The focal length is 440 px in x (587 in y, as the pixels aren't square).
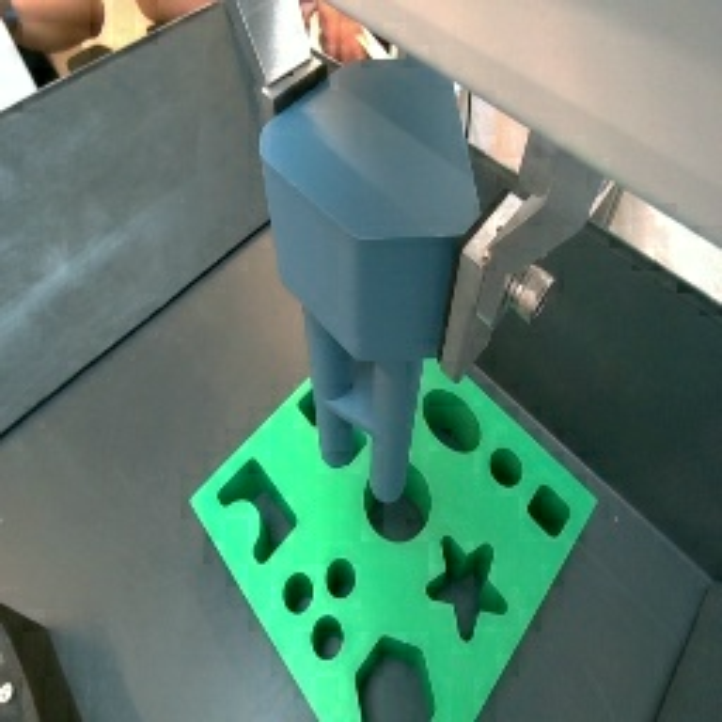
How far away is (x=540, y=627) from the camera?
343mm

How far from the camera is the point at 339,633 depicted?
0.320 metres

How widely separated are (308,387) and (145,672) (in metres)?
0.212

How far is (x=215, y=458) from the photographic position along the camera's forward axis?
1.380ft

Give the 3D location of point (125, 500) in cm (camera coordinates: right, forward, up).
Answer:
(-21.0, 40.4, -9.7)

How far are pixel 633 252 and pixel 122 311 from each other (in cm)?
49.0

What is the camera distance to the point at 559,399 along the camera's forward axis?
0.397 meters

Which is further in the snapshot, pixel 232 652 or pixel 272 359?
pixel 272 359

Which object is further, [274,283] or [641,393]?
[274,283]

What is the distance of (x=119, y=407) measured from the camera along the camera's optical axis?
45.2 cm

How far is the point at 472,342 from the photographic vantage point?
12.6 centimetres

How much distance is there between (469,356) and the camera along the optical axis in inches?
5.15

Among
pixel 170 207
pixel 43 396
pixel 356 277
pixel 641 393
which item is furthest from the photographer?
pixel 170 207

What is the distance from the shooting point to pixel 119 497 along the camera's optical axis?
1.330 ft

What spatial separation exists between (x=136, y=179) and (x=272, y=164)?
0.444 m

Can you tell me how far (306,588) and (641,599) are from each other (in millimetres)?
269

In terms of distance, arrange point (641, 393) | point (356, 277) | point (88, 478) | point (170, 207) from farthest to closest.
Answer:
point (170, 207) → point (88, 478) → point (641, 393) → point (356, 277)

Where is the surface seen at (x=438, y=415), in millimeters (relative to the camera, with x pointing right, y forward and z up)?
(80, 412, -39)

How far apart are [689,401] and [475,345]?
27.9cm

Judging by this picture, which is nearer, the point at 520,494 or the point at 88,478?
the point at 520,494

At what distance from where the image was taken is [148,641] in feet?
1.144

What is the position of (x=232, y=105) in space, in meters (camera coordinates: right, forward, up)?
(-0.150, 0.546, 0.239)
